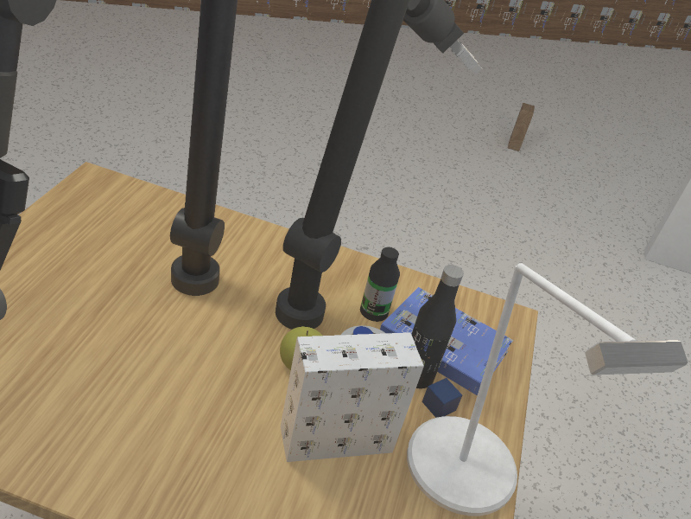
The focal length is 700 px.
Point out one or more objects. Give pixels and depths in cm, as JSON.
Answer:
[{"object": "block", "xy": [441, 398], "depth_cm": 109.4}, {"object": "bottle", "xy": [436, 324], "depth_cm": 106.7}, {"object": "box", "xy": [348, 394], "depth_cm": 93.1}]

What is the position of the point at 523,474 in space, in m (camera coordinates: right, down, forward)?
(0.473, 0.569, 1.852)

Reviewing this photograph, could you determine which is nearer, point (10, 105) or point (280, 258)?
point (10, 105)

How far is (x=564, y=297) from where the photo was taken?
775 mm

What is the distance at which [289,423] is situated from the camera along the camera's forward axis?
38.50 inches

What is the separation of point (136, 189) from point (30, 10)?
93.9 cm

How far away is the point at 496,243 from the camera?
265.8 centimetres

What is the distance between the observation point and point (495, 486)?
3.317 feet

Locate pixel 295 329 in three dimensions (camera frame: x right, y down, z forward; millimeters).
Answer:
(-79, 113, 1117)

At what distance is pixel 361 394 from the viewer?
93.7 centimetres

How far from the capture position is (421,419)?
3.630 ft

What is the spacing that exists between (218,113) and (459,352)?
55.9 centimetres

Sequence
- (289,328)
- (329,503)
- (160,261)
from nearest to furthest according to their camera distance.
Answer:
(329,503) → (289,328) → (160,261)

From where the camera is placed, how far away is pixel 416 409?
1.120 metres

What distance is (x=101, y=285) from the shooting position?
1.210 meters

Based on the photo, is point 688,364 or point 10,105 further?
point 688,364

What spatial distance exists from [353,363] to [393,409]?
0.378 feet

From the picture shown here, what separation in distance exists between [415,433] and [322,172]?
16.61 inches
